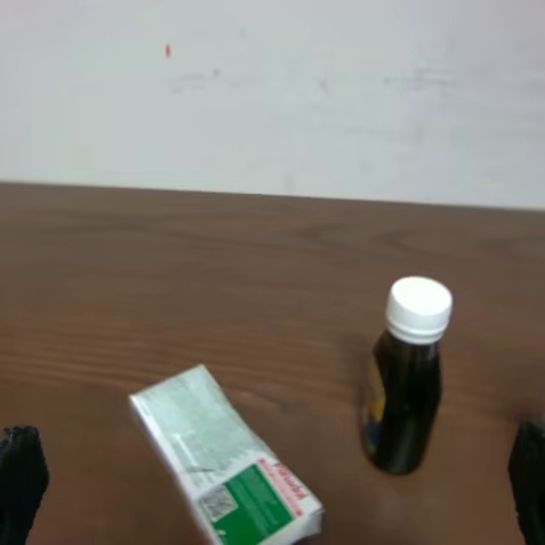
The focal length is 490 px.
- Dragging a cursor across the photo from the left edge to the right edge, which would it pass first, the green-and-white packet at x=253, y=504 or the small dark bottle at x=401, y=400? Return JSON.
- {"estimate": "the green-and-white packet"}
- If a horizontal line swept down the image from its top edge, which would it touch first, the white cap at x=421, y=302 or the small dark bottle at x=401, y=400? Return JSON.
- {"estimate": "the white cap"}
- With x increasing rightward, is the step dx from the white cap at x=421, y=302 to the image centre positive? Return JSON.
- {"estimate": "no"}
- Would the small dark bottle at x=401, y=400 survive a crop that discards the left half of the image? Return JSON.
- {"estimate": "yes"}
